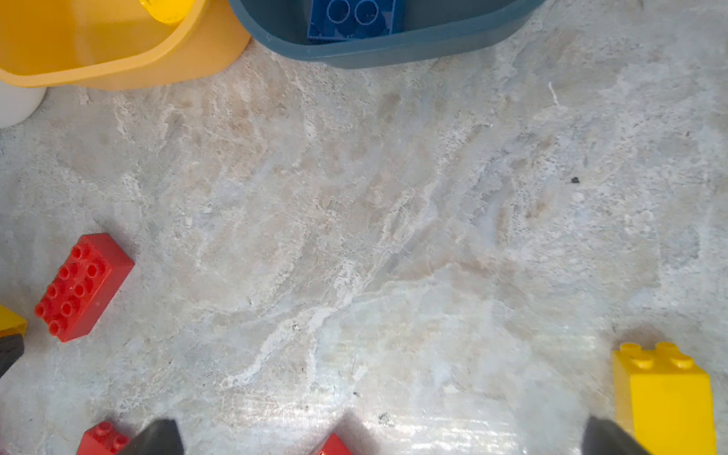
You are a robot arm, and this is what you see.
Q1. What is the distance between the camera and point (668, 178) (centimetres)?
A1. roughly 20.6 centimetres

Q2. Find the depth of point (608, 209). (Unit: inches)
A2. roughly 8.5 inches

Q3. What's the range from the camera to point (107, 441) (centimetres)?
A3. roughly 30.5 centimetres

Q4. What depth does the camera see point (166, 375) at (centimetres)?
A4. roughly 30.0 centimetres

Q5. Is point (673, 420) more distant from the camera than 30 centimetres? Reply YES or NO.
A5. NO

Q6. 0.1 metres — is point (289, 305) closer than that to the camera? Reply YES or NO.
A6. NO

